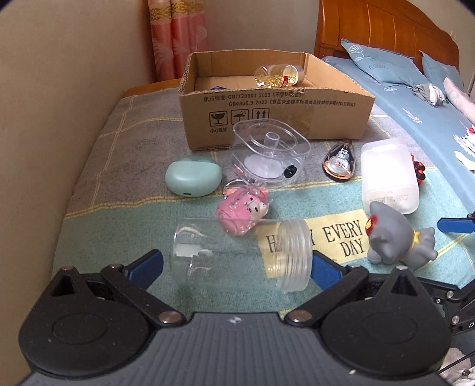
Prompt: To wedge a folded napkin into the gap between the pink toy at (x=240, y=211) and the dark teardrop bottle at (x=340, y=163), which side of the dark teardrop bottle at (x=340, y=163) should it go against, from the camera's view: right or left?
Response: left

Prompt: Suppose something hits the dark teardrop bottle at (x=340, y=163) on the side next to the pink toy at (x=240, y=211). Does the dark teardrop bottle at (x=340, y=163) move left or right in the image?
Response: right

